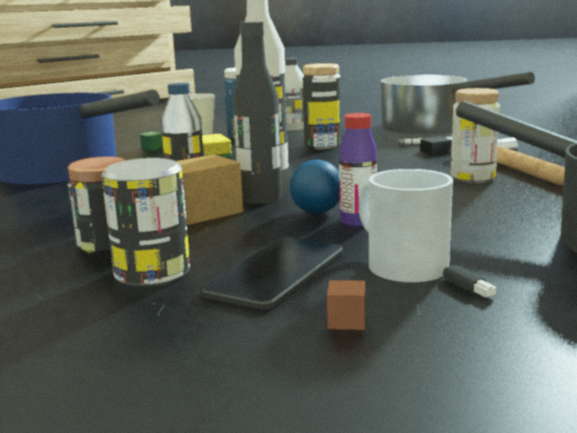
I'd like to know which is nearer the camera: the block at 435,145 or the surface at 94,189. -> surface at 94,189
What depth would a depth sensor at the camera report for the jar at 474,140? Use mm. Digits only. -> 931
How far off is the ball at 315,187 from whoever took this picture? Use mm. Digits only. -> 804
What is the direct line distance between the jar at 474,140 and the block at 435,145? Use mm. Digits only. -> 203
I need the actual distance from the can at 146,221 to the ball at 315,187, not the on-screen one. Use mm. Digits only. -> 251
How far does the can at 146,221 lie from the point of view of this shot? Use mm. Digits only. -> 617
Now find how far the surface at 94,189 is from the surface at 139,0. Use mm. Digits only. -> 1278
Compute the depth of the surface at 107,128 in camera coordinates. Use mm. Digits only. -> 1091
